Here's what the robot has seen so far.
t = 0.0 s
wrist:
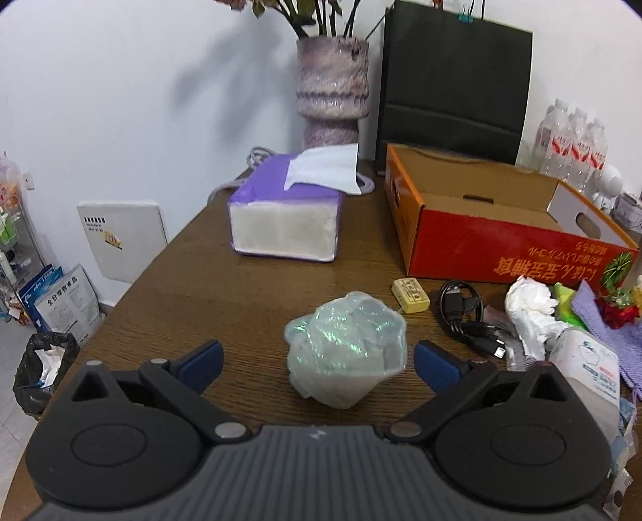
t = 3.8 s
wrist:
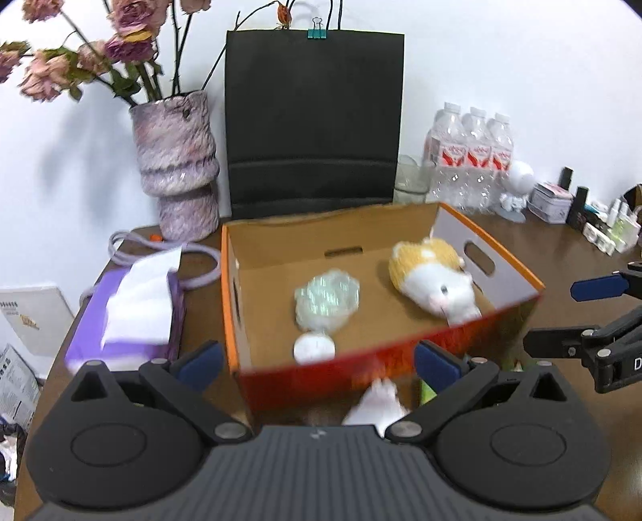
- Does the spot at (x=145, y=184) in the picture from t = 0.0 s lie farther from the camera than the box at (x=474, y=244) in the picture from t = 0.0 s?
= yes
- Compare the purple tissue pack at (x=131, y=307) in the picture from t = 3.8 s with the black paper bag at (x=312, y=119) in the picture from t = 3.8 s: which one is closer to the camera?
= purple tissue pack
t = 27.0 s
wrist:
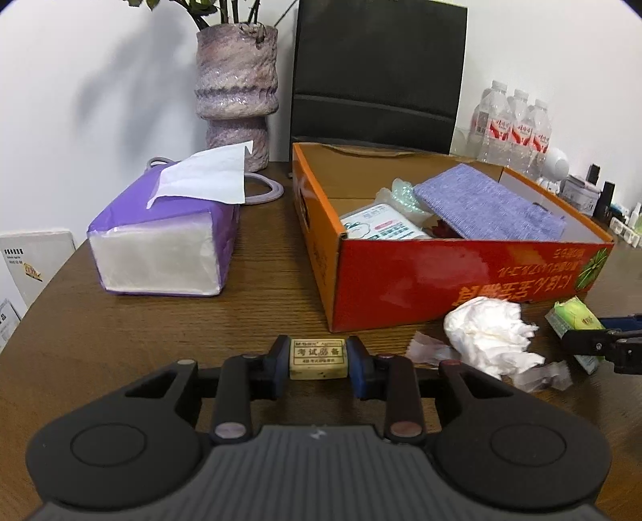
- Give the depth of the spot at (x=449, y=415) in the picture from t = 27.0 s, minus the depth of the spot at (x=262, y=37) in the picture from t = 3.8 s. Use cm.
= -24.2
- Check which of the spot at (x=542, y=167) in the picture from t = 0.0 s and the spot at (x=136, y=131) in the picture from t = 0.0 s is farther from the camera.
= spot at (x=136, y=131) in the picture from t = 0.0 s
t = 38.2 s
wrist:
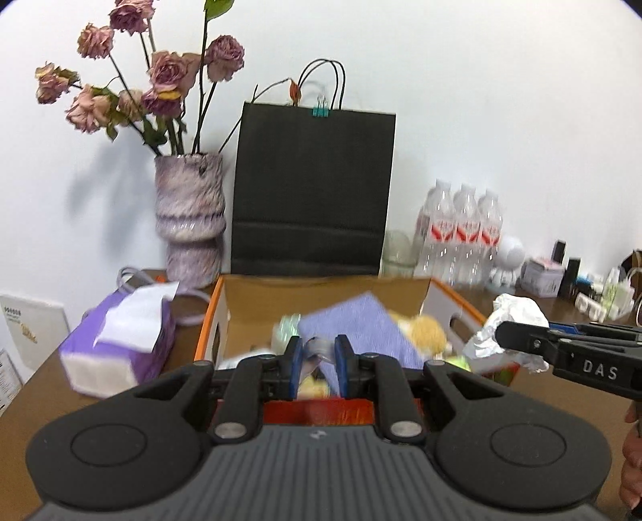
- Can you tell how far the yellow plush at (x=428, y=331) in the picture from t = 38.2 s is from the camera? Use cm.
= 35.5
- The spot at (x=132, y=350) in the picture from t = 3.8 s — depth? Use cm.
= 20.9
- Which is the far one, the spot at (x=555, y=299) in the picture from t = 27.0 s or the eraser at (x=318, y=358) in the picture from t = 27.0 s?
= spot at (x=555, y=299) in the picture from t = 27.0 s
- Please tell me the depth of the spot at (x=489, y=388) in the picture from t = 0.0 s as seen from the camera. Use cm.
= 7.9
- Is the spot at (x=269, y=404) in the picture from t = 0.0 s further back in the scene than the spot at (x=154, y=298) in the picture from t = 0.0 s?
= no
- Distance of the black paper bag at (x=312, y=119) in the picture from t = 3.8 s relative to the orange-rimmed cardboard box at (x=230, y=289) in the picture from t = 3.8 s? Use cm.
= 27.1
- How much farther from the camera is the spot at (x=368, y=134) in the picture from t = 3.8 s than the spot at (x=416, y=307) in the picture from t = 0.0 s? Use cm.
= 17.4
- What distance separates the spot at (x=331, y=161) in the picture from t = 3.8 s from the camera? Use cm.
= 43.0
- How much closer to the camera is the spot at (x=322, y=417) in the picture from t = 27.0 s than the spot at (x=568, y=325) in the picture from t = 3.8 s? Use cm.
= 16.9
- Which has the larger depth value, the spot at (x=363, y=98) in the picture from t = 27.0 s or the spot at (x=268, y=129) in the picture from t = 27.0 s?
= spot at (x=268, y=129) in the picture from t = 27.0 s
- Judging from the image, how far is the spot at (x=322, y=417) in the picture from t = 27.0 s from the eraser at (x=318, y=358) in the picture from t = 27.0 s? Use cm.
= 3.5
